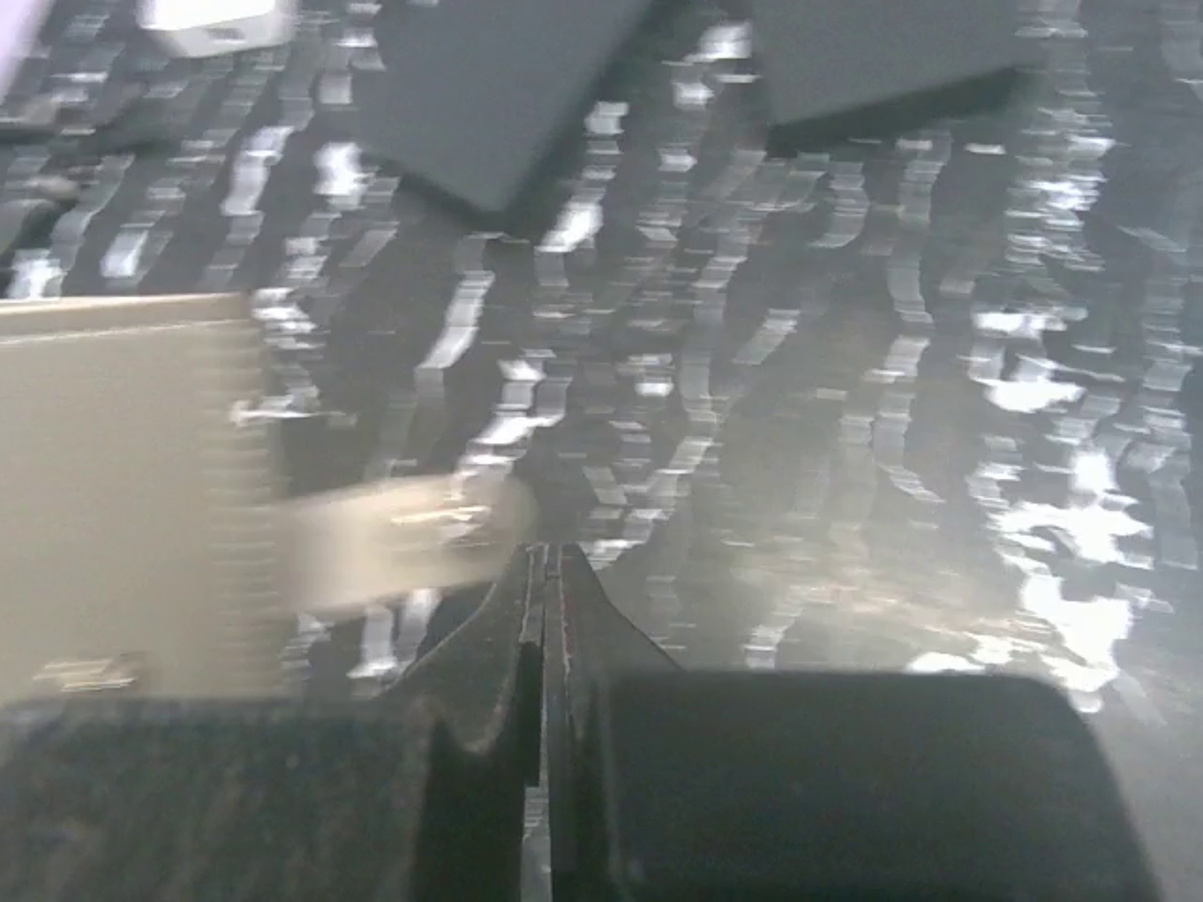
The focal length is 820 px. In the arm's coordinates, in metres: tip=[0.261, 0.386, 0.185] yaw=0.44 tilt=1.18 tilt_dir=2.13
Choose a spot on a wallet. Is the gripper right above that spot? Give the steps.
Wallet: at (38, 534)
Going straight down, the gripper lands at: (672, 636)
Error right in the image ≈ -0.049 m
Error up in the image ≈ -0.003 m
Image right, in the arm's axes = (cos(yaw), sin(yaw)) = (cos(0.44), sin(0.44)) = (0.905, 0.426)
Image up, in the arm's axes = (-sin(yaw), cos(yaw)) = (-0.426, 0.905)
Move = error right · image right + error up · image up = -0.049 · (0.905, 0.426) + (-0.003) · (-0.426, 0.905) = (-0.043, -0.024) m
Target = tip + move = (0.261, 0.386) + (-0.043, -0.024) = (0.218, 0.362) m
Distance to move = √((-0.043)² + (-0.024)²) = 0.049 m
Lined up (within 0.02 m)? 0.049 ≥ 0.02, so no
